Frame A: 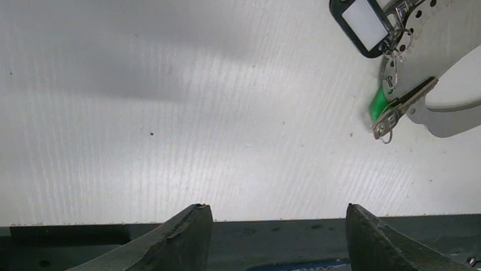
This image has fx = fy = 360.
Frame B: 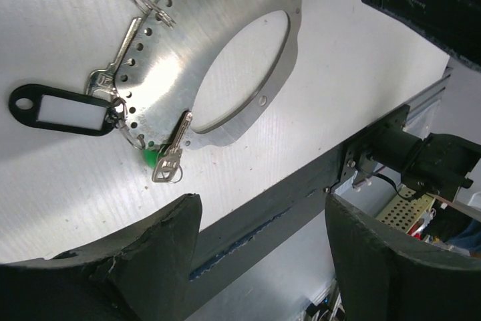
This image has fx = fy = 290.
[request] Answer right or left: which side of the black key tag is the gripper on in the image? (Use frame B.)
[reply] Right
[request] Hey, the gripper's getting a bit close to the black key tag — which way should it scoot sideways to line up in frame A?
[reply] Right
